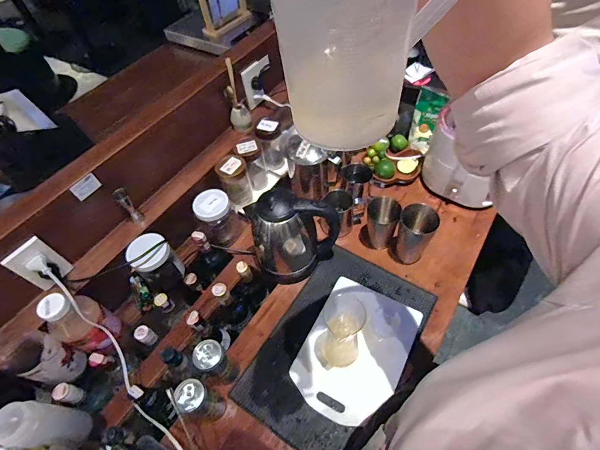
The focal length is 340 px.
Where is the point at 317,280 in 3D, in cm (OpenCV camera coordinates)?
(4.7, 14.0, 84.3)

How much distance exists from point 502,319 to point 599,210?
1360 mm

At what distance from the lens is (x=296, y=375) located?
2.335 ft

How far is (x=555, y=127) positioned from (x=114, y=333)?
2.685 ft

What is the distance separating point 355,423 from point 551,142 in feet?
2.023

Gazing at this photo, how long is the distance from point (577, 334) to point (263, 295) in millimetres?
754

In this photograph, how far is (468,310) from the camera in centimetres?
137.5

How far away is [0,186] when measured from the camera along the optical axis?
0.952m

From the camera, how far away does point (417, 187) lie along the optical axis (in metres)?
0.985

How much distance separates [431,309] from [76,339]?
2.458 feet

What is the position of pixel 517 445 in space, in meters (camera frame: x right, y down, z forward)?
(0.142, 0.144, 0.214)

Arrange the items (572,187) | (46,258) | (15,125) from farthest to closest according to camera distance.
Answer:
1. (15,125)
2. (46,258)
3. (572,187)

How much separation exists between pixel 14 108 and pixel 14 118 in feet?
0.076

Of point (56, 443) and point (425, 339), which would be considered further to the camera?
point (425, 339)

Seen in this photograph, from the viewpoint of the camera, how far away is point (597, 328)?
0.196 metres

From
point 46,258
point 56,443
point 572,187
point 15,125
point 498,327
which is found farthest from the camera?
point 498,327

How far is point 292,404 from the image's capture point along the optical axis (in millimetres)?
686

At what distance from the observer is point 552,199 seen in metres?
0.230

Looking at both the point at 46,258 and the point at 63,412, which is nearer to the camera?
the point at 63,412

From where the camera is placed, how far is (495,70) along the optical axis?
252 mm

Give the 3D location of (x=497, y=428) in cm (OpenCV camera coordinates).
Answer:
(14.0, 14.3, 23.3)

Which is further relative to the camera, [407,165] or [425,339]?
[407,165]

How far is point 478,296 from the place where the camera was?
1.377 metres
